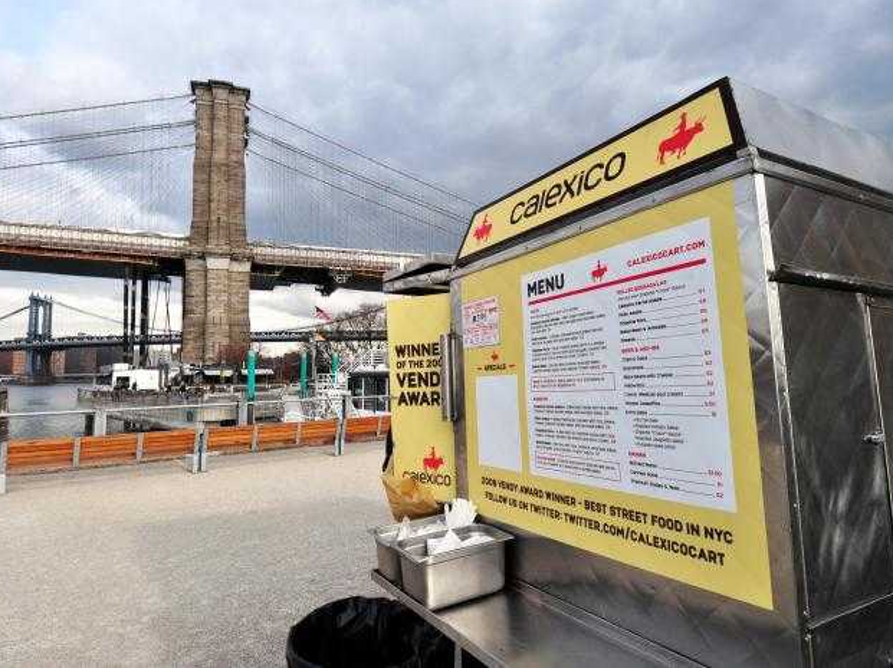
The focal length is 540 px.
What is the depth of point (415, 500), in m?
3.189
